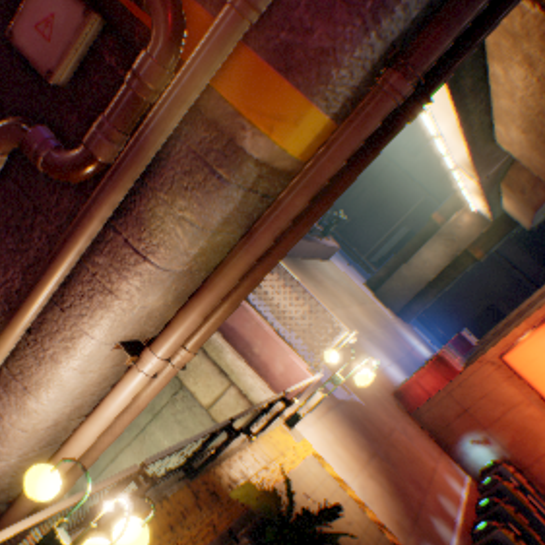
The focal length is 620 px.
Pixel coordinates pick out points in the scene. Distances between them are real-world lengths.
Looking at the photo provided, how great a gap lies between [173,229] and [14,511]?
3245mm

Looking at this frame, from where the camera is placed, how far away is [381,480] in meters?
14.6

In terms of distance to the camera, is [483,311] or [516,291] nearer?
[516,291]

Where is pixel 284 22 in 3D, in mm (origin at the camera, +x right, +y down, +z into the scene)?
(18, -1508, 4133)

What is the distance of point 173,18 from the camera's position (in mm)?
4108

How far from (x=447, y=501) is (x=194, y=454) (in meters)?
10.3

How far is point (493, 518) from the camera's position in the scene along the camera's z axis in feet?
52.1

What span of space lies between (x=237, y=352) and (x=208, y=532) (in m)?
6.18

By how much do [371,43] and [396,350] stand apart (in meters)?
24.5

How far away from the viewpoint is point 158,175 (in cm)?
446

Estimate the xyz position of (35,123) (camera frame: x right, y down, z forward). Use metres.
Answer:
(-1.79, -1.11, 4.56)

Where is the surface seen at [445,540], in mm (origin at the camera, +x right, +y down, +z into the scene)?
(3801, 6142, 14512)

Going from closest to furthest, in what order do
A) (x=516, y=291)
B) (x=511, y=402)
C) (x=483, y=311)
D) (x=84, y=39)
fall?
(x=84, y=39) → (x=511, y=402) → (x=516, y=291) → (x=483, y=311)

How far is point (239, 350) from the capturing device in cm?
1414

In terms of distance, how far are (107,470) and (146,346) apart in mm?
11477

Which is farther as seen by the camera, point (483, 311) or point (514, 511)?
point (483, 311)

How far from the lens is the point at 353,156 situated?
5018mm

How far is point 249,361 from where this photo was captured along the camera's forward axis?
46.1 feet

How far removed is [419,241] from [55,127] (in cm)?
3096

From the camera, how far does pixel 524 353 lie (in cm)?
1973

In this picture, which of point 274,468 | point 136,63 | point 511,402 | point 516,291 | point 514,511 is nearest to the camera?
point 136,63

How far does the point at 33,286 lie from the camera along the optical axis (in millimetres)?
4393

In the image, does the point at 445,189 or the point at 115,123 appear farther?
the point at 445,189
